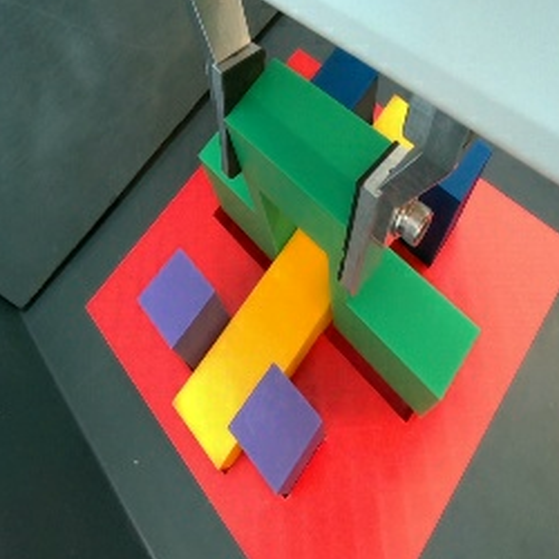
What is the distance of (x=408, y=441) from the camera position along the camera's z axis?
7.60 inches

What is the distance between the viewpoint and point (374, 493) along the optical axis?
0.187 metres

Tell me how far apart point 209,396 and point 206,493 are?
4.6cm

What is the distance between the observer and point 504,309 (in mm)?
209

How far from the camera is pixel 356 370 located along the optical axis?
0.209 meters

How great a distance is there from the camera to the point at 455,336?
155 mm

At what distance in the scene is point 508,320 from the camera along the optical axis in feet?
0.678

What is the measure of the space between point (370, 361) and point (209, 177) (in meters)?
0.144

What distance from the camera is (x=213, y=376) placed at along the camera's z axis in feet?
0.621

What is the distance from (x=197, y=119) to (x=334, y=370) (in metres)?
0.251

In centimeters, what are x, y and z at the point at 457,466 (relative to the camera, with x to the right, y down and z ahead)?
(9.5, 7.5, 18.6)

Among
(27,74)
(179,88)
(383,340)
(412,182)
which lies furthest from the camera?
(179,88)

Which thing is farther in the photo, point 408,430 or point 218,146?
point 218,146

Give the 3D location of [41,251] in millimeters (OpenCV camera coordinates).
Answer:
(-215, -19, 309)

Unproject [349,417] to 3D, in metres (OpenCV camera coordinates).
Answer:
(0.040, 0.059, 0.201)

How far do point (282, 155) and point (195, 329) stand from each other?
0.264 ft

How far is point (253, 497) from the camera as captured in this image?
194mm

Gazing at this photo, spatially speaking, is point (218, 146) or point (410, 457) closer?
point (410, 457)

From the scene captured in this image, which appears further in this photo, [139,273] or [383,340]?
[139,273]

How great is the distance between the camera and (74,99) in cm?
30.6

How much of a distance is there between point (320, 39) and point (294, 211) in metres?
0.273

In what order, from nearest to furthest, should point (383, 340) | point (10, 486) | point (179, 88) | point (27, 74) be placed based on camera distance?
point (383, 340) → point (10, 486) → point (27, 74) → point (179, 88)

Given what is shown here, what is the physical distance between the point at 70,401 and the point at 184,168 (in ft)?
0.607
